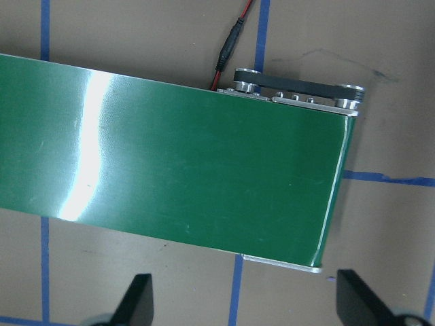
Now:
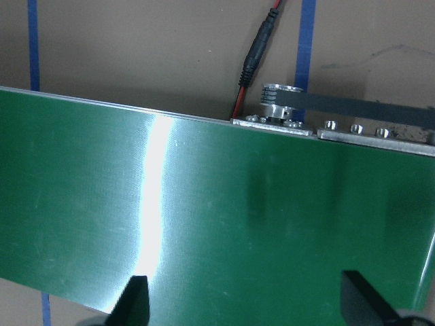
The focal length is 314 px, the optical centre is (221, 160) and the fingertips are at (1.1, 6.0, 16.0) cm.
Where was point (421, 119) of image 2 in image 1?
[332, 92]
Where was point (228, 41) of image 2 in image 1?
[208, 38]
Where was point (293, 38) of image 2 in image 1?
[253, 39]
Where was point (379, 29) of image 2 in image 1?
[308, 38]
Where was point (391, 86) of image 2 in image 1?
[315, 75]
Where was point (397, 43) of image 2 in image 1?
[319, 48]
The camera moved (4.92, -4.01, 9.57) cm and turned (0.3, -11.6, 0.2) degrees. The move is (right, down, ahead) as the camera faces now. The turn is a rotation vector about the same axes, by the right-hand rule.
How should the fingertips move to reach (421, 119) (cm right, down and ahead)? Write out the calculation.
Same point in image 1: (332, 92)
Lens distortion: small
Corrected for the turn = (332, 92) rotated by (-0.3, 11.6, -0.2) degrees = (410, 86)
Parallax in y = 86 − 119 = -33 px
Pixels from centre = 86 − 160 = -74 px
Depth = (focal length × move down − pixels from centre × move ahead) / parallax = (314 × (-4.01) − (-74) × 9.57) / (-33) = (-1259.14 − (-708.18)) / (-33) = -550.96 / (-33) = 16.7 cm
Right of the camera = (x − centre x) × depth / focal length = (421 − 221) × 16.7 / 314 = 10.6 cm
Down from the camera = (y − centre y) × depth / focal length = (119 − 160) × 16.7 / 314 = -2.2 cm
From the fingertips = (right, down, depth) − fingertips = (10.6, -2.2, 16.7) − (1.1, 6.0, 16.0) = (9.5, -8.2, 0.7) cm
If I closed now, would that point be between the fingertips? no
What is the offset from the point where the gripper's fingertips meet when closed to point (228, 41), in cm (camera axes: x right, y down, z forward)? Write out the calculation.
Same point in image 1: (208, 38)
Lens distortion: small
Corrected for the turn = (208, 38) rotated by (-0.3, 11.6, -0.2) degrees = (272, 38)
Parallax in x = 272 − 228 = 44 px
Pixels from centre = 272 − 221 = 51 px
Depth = (focal length × move right − pixels from centre × move ahead) / parallax = (314 × 4.92 − 51 × 9.57) / 44 = (1544.88 − 488.07) / 44 = 1056.81 / 44 = 24.0 cm
Right of the camera = (x − centre x) × depth / focal length = (228 − 221) × 24.0 / 314 = 0.5 cm
Down from the camera = (y − centre y) × depth / focal length = (41 − 160) × 24.0 / 314 = -9.1 cm
From the fingertips = (right, down, depth) − fingertips = (0.5, -9.1, 24.0) − (1.1, 6.0, 16.0) = (-0.6, -15.1, 8.0) cm
If I closed now, would that point be between the fingertips? no
